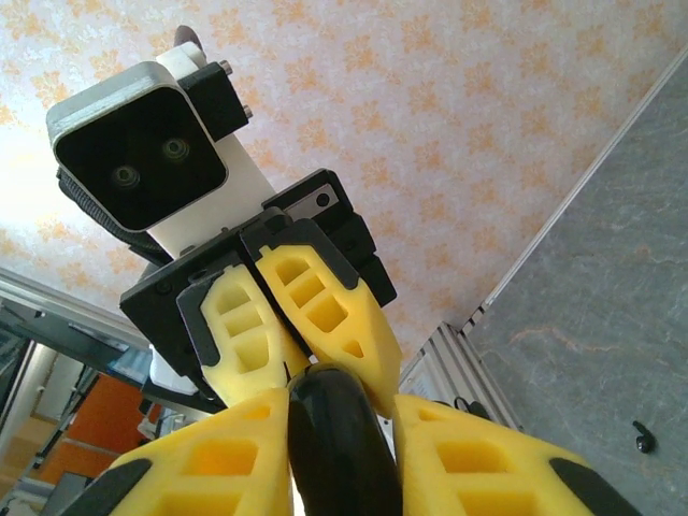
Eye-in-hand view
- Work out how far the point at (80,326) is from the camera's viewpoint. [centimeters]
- Roughly 75.6 centimeters from the viewpoint.
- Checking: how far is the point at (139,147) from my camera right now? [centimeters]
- It's roughly 13.2 centimeters from the lens.
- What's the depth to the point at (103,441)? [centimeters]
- Looks like 219.8 centimeters.
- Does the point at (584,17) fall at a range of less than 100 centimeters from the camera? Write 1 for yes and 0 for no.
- 1
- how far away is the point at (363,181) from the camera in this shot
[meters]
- It's about 0.722 meters away.
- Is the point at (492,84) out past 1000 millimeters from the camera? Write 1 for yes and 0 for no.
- 0
